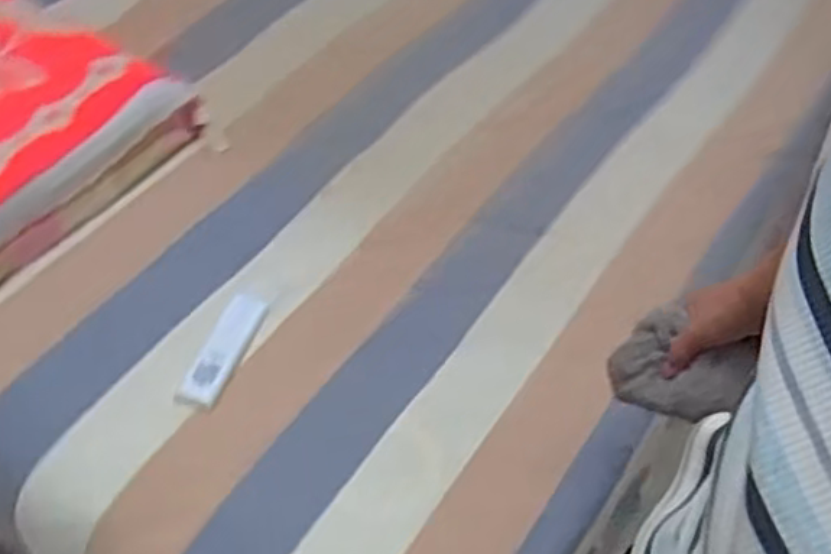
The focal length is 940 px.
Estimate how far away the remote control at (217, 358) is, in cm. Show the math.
Opposite edges: (256, 296), (190, 407)
True span across the line of sight ≈ 13.4 cm
Span in the image = √((256 − 190)² + (407 − 296)²) = 129 px
Distance = focal length × true span / span in the image = 940 × 13.4 / 129 = 97.6 cm
